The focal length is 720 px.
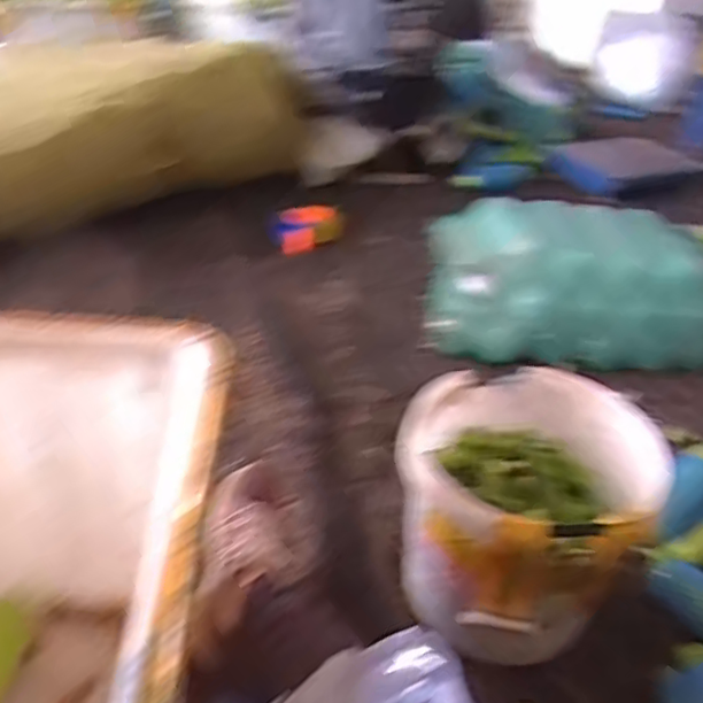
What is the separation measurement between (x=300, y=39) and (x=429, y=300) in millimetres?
1003

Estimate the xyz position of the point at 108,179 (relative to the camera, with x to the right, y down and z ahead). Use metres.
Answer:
(-0.594, -0.420, 1.751)

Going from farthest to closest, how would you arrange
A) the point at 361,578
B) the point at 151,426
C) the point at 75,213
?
the point at 75,213
the point at 361,578
the point at 151,426

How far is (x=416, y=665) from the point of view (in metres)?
0.393

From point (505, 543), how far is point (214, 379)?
318mm

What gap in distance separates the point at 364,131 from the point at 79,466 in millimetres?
1469

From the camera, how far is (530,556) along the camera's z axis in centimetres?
68.9

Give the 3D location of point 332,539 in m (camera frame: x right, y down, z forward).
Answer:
(-0.024, 0.241, 0.918)

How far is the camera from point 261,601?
2.325 ft

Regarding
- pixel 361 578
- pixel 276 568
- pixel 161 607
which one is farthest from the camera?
pixel 361 578

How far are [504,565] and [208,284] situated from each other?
97.4cm

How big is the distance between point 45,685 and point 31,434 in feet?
0.843

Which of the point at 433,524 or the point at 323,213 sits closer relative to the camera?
the point at 433,524

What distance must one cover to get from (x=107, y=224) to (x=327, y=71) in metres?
0.729

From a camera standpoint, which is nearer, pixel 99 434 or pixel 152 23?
pixel 99 434

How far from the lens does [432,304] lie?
142.6 centimetres

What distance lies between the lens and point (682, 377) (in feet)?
4.107

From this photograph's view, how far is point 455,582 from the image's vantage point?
74.6cm

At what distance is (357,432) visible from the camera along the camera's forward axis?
113.8 cm

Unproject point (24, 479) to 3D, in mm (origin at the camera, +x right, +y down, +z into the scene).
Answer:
(-332, 130, 728)

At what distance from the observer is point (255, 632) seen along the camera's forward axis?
703 millimetres

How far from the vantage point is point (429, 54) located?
5.911 feet

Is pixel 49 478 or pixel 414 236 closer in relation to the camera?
pixel 49 478
